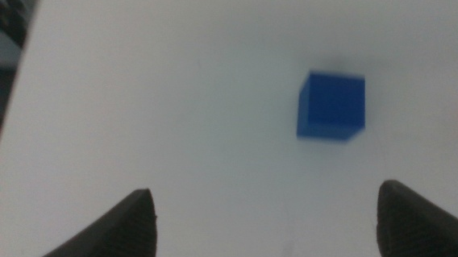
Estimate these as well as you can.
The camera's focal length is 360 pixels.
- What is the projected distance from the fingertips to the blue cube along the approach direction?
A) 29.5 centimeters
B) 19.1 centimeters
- B
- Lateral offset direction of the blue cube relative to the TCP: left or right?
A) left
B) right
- B
